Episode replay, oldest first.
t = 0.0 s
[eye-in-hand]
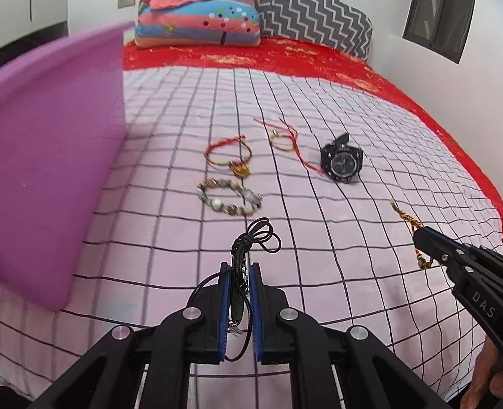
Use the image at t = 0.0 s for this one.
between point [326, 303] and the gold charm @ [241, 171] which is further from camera gold charm @ [241, 171]
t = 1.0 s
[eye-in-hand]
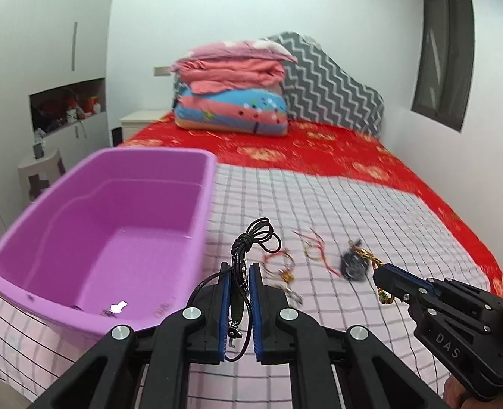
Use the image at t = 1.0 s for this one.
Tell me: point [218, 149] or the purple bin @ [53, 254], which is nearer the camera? purple bin @ [53, 254]
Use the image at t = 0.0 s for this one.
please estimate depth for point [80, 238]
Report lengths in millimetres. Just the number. 185
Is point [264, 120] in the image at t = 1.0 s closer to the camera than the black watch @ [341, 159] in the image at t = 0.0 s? No.
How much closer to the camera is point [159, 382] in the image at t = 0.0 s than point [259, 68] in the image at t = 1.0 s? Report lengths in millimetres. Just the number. 1067
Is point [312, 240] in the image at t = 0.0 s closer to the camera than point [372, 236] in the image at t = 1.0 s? Yes.
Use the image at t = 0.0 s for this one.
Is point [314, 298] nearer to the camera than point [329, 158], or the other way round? point [314, 298]
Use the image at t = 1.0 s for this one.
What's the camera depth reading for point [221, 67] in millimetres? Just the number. 1079
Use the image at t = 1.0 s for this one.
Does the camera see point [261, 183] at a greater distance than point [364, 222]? Yes.
